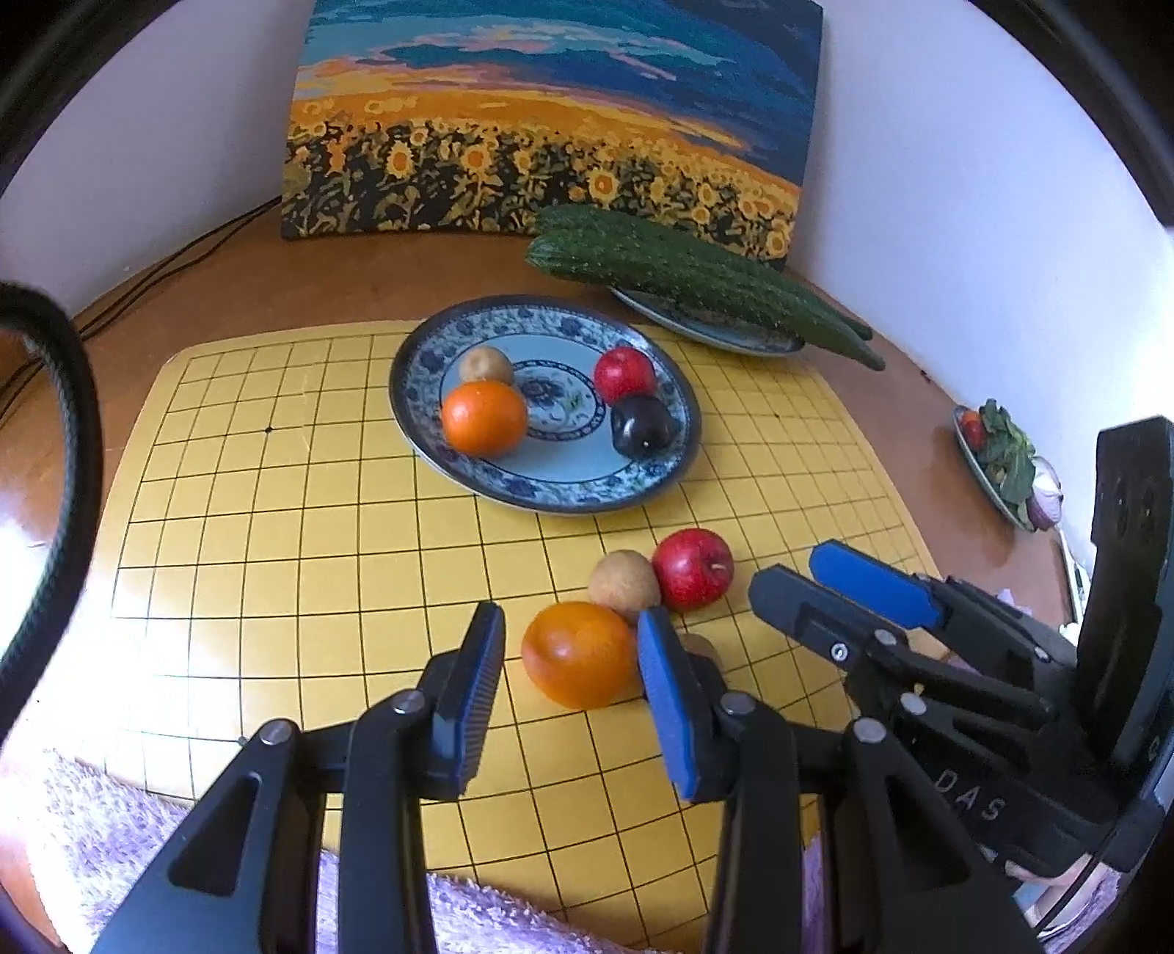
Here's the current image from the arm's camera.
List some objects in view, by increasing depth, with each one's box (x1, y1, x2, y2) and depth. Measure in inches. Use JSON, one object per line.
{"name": "orange fruit", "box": [521, 602, 639, 709], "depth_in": 4.8}
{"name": "yellow grid board", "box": [77, 322, 933, 951], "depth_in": 5.7}
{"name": "brown kiwi", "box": [588, 550, 661, 623], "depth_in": 5.7}
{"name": "red apple", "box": [652, 528, 734, 612], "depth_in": 5.9}
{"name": "orange fruit", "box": [441, 380, 528, 458], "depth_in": 6.4}
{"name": "brown kiwi", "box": [458, 346, 514, 385], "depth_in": 7.3}
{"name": "blue patterned plate", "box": [389, 296, 701, 514], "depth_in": 7.5}
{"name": "red apple", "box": [593, 346, 657, 405], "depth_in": 7.7}
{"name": "green cucumber", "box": [526, 227, 885, 370], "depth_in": 9.3}
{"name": "green cucumber", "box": [536, 204, 873, 341], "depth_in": 10.3}
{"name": "blue patterned plate", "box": [610, 288, 804, 357], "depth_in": 11.4}

